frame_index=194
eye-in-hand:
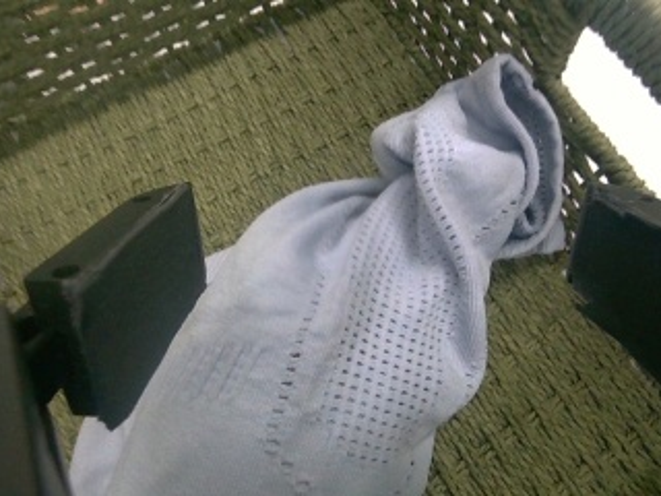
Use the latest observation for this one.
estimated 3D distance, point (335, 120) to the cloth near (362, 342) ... 0.145 metres
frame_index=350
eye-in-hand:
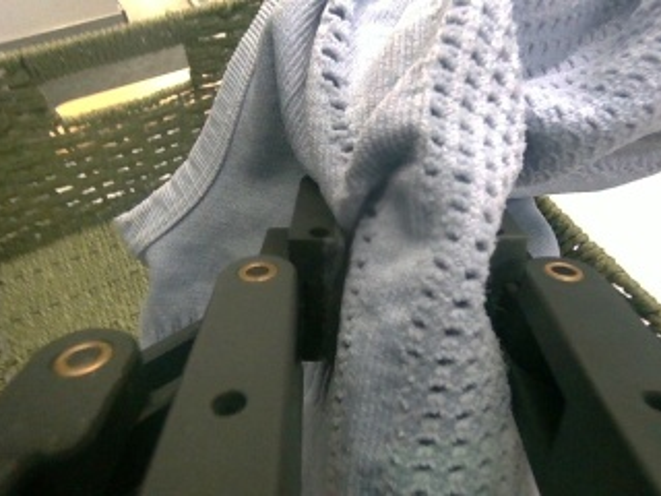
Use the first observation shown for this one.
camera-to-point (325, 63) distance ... 0.251 metres
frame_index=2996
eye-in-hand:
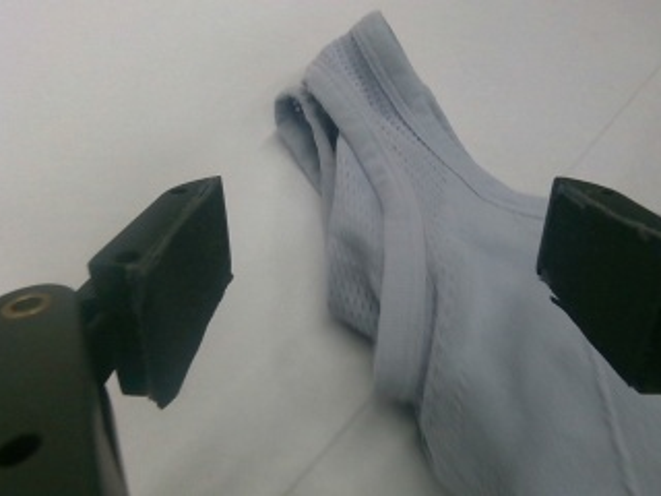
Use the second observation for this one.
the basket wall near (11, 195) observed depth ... 0.279 metres
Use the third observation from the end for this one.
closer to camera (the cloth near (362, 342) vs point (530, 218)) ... The cloth near (362, 342)
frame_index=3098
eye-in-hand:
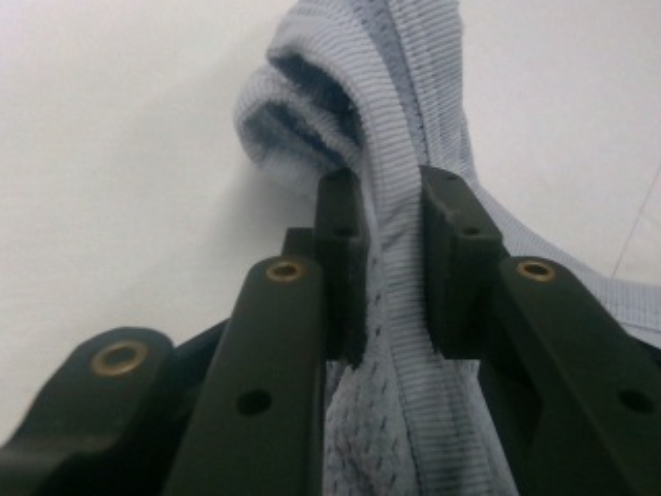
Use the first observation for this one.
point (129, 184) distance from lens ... 0.236 metres
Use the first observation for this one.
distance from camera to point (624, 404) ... 0.193 metres
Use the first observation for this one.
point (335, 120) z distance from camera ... 0.241 metres
